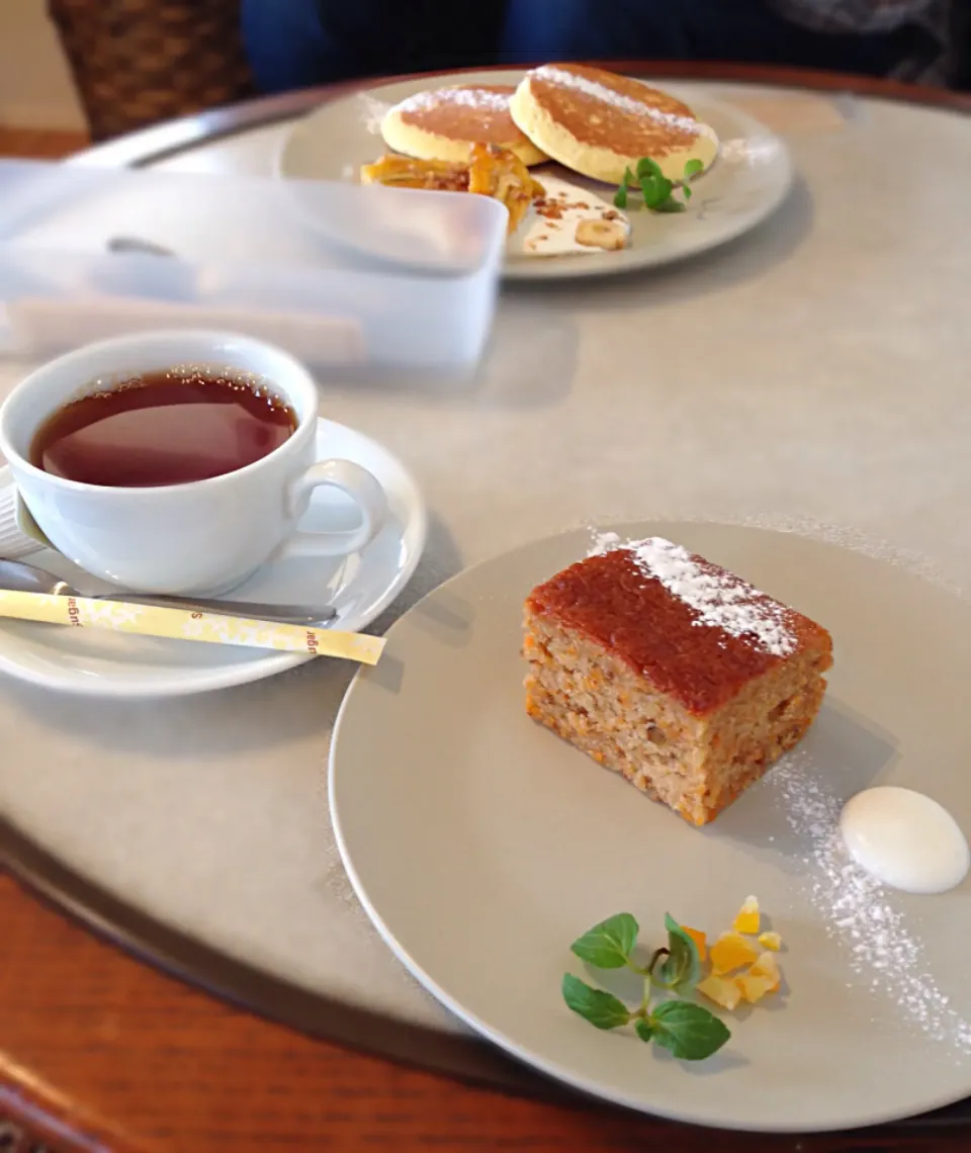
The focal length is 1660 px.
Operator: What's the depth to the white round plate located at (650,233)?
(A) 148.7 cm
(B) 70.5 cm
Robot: (B) 70.5 cm
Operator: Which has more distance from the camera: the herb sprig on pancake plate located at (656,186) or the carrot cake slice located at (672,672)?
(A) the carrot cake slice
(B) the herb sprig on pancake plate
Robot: (B) the herb sprig on pancake plate
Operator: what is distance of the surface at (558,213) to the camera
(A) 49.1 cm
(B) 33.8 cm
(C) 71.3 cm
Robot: (C) 71.3 cm
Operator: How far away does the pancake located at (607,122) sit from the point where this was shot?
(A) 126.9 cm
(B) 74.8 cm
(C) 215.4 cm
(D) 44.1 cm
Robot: (B) 74.8 cm
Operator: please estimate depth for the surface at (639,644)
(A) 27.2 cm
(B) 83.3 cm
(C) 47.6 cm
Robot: (C) 47.6 cm
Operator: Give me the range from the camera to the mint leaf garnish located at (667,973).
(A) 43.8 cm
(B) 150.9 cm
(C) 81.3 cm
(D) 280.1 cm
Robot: (A) 43.8 cm
